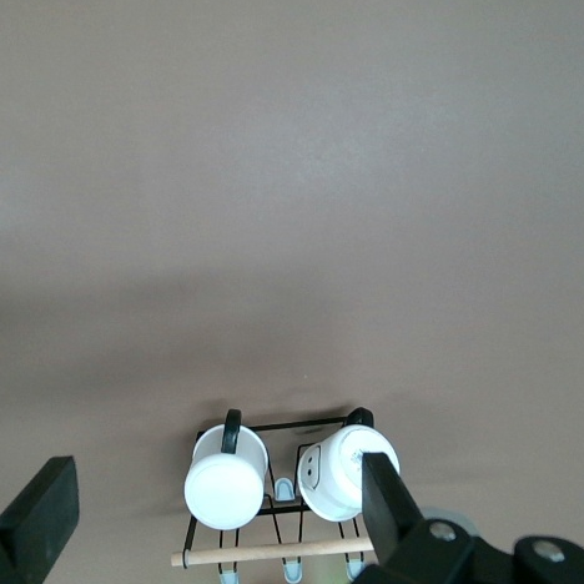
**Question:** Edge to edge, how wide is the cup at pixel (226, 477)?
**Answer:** roughly 8.4 cm

